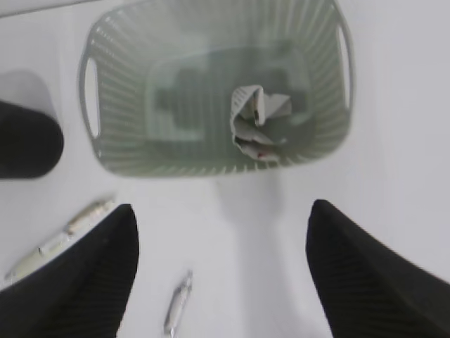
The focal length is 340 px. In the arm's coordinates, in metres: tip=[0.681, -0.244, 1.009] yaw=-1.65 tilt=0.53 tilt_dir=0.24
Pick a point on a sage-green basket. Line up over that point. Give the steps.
Sage-green basket: pixel (169, 60)
Where the gripper would land: (260, 198)
Gap right in the picture ≈ -0.092 m
Gap up in the picture ≈ 0.143 m
Picture right, in the arm's axes = (cos(yaw), sin(yaw)) = (cos(-1.65), sin(-1.65)) = (-0.079, -0.997)
Picture up, in the arm's axes = (-sin(yaw), cos(yaw)) = (0.997, -0.079)
Move = gap right × picture right + gap up × picture up = -0.092 × (-0.079, -0.997) + 0.143 × (0.997, -0.079) = (0.150, 0.080) m
Goal = tip + move = (0.681, -0.244) + (0.150, 0.080) = (0.831, -0.164) m
Length of the move = √(0.150² + 0.080²) = 0.170 m
Lined up already (within 0.02 m)? 0.170 ≥ 0.02, so no
